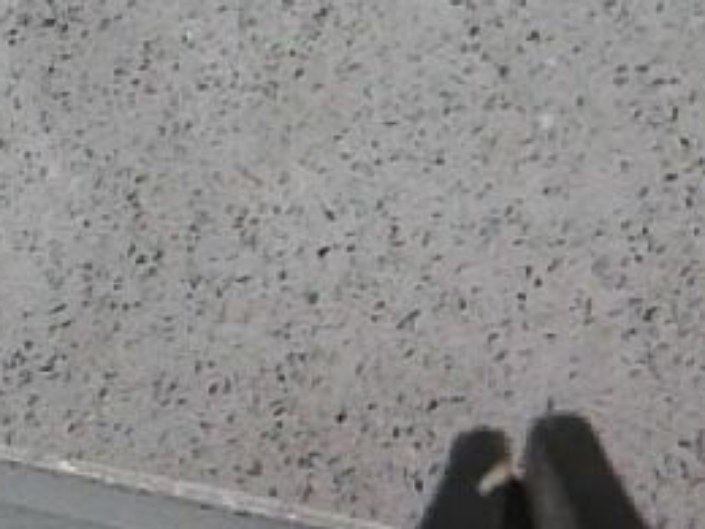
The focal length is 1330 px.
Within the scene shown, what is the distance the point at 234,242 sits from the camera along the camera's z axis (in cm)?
29.7

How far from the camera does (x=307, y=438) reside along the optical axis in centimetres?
26.5

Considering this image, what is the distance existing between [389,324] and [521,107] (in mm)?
56

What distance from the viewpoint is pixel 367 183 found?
0.290 m

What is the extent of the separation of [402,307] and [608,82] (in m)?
0.065

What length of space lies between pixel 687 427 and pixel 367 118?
10.6cm

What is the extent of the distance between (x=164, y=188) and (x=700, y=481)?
14.5 cm

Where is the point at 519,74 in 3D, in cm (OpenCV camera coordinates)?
(3.6, -4.2, 28.9)

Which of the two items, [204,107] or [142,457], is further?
[204,107]

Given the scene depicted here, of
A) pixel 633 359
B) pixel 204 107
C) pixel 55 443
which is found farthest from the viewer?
pixel 204 107

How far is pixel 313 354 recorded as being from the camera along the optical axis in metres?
0.274

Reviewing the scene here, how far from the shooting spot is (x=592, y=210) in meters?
0.264

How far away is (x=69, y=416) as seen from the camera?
0.291 metres

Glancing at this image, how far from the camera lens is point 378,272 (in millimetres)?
277

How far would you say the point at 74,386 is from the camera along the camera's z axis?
294 mm

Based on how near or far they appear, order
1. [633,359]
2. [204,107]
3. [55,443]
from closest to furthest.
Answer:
[633,359] → [55,443] → [204,107]

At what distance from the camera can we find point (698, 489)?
22.8cm

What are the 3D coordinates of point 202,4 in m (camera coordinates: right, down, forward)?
(-0.038, -0.066, 0.341)

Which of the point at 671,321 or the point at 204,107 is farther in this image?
the point at 204,107

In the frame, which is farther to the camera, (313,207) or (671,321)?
(313,207)

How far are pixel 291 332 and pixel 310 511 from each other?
3.9 cm

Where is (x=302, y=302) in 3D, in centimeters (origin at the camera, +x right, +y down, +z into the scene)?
(-1.0, 0.8, 28.2)

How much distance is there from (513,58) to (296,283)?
69mm
